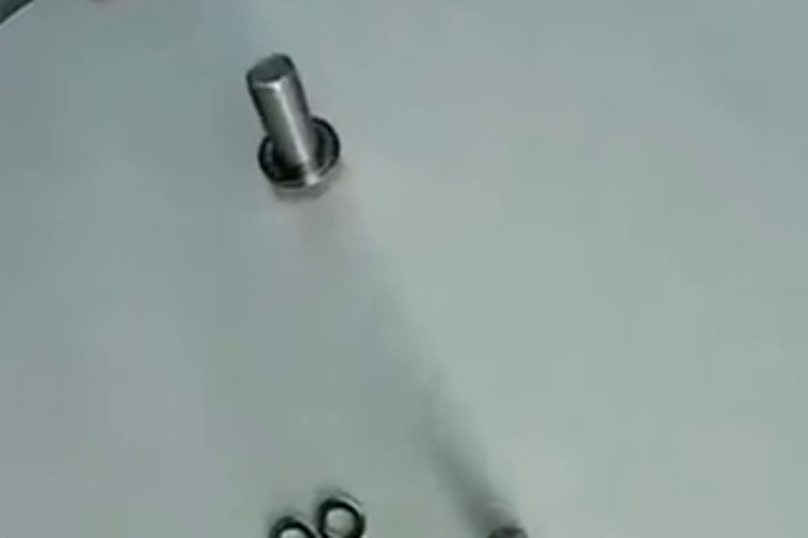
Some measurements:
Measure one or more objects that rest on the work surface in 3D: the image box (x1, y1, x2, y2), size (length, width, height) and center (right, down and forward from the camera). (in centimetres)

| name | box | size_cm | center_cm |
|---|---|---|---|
| silver metal bolt | [247, 53, 341, 192] | [3.4, 2.7, 7.1] | [-4.7, -5.5, 21.4] |

